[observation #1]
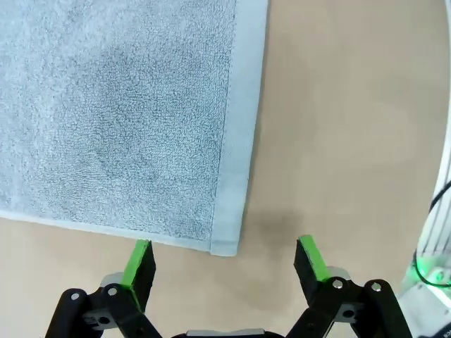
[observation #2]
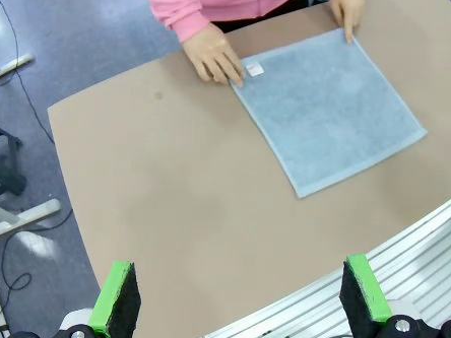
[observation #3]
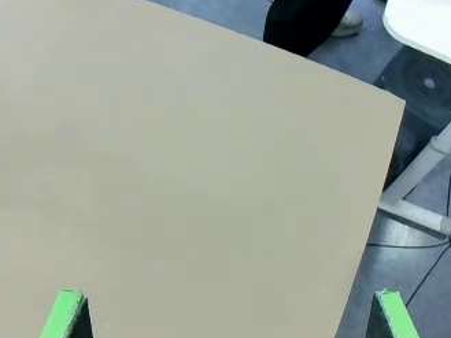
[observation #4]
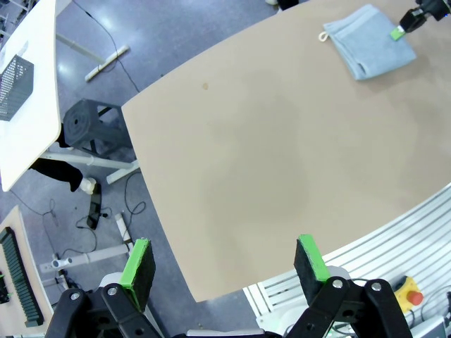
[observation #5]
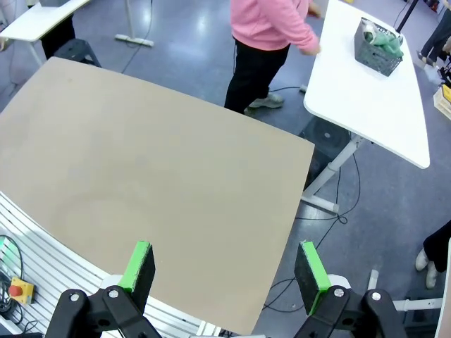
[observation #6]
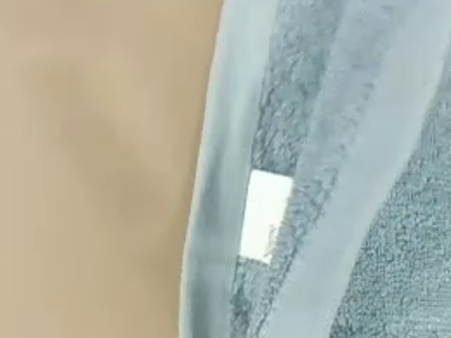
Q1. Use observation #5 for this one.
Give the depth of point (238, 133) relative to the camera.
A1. 77.3 centimeters or so.

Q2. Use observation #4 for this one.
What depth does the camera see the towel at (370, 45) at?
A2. Maybe 48.5 centimeters.

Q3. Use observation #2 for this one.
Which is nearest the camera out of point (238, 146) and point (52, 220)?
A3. That would be point (238, 146).

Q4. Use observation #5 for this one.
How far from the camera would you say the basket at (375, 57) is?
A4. Maybe 95.7 centimeters.

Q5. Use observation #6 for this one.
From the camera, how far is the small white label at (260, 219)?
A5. Looks like 21.3 centimeters.

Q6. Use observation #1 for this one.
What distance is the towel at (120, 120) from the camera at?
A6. Somewhere near 14.6 centimeters.

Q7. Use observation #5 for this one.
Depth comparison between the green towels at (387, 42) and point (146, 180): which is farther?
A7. My answer is the green towels at (387, 42).

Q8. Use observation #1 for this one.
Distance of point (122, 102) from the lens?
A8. It's roughly 14.3 centimeters from the lens.

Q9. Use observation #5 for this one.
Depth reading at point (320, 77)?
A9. It's about 93.1 centimeters away.

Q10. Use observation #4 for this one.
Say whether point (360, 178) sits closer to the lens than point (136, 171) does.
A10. yes

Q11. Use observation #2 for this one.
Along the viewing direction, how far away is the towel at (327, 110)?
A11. About 77.9 centimeters.

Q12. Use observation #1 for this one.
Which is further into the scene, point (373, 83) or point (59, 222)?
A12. Point (59, 222) sits farther back.

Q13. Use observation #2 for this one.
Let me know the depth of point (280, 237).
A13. 68.0 centimeters, roughly.

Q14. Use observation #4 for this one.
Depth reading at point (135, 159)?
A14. I'd estimate 174.5 centimeters.

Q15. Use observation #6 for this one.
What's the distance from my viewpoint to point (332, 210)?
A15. Maybe 20.1 centimeters.

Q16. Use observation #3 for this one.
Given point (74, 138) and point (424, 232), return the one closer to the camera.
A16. Point (74, 138) is closer.

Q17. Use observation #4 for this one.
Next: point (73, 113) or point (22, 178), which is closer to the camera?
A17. Point (73, 113) is nearer the lens.

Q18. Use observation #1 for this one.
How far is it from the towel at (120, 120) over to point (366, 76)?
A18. It comes to 15.4 centimeters.

